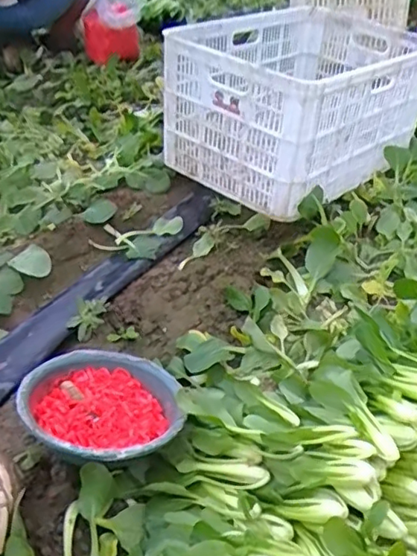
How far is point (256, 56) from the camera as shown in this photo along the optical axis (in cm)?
164.3

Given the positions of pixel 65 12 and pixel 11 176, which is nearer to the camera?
pixel 11 176

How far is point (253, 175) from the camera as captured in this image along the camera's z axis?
1.306m

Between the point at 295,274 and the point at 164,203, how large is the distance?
0.402 m

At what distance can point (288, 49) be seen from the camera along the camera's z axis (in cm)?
172.2

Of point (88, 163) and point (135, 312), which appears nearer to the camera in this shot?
point (135, 312)

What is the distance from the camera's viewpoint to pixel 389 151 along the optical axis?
1496 millimetres

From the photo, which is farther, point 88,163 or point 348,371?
point 88,163

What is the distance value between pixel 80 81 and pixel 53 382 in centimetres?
140.1

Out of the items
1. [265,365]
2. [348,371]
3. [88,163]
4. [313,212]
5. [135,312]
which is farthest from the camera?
[88,163]

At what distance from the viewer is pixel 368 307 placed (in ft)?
3.893

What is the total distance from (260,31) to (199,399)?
1.159 m

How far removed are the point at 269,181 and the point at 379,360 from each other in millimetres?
541

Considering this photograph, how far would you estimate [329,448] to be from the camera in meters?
0.756

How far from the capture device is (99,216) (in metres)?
1.297

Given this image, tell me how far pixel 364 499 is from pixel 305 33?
1.425 metres

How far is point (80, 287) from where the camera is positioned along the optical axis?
3.883ft

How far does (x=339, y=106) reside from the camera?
122.5cm

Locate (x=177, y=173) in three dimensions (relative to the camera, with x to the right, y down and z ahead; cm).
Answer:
(-7.7, -26.0, 147.2)

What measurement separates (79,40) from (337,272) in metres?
1.657

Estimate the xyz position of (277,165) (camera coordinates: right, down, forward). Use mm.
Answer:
(148, -239, 1247)

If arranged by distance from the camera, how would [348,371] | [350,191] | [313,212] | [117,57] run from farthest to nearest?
[117,57] > [350,191] > [313,212] > [348,371]

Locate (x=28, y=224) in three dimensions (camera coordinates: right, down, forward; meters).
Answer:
(-0.424, -0.125, 1.397)
